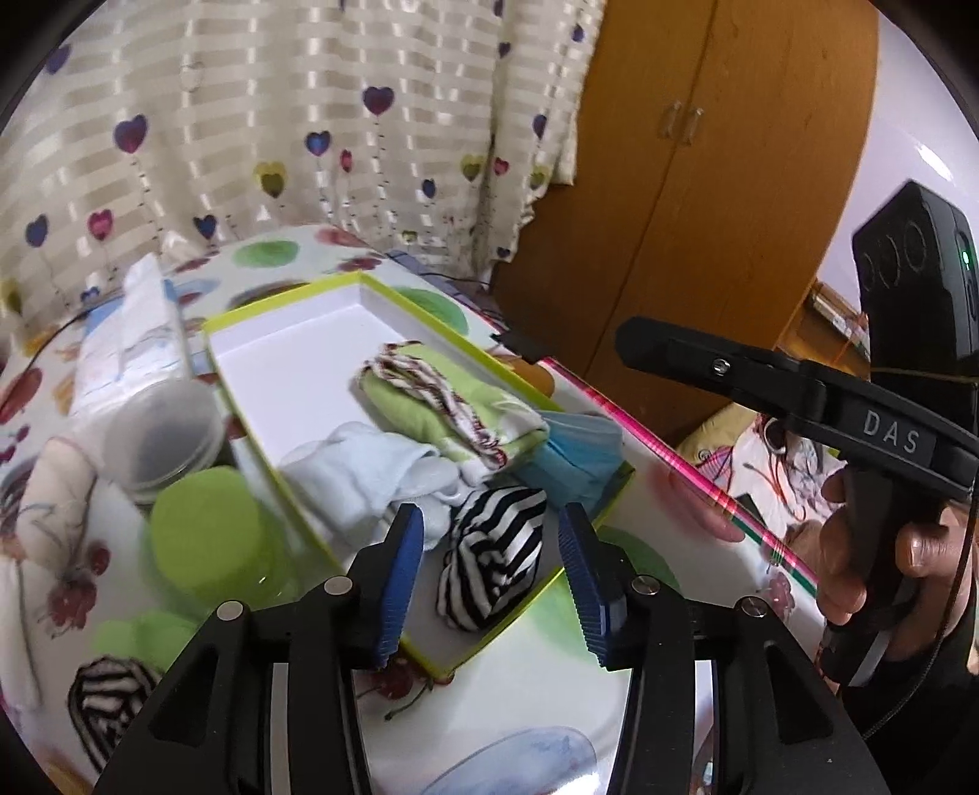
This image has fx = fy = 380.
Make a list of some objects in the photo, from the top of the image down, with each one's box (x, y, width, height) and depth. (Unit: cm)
1. green folded cloth: [359, 342, 189, 144], 19.0 cm
2. blue face mask: [513, 411, 111, 106], 19.7 cm
3. green plastic lid: [150, 467, 139, 143], 9.9 cm
4. black white striped sock: [436, 487, 110, 144], 15.4 cm

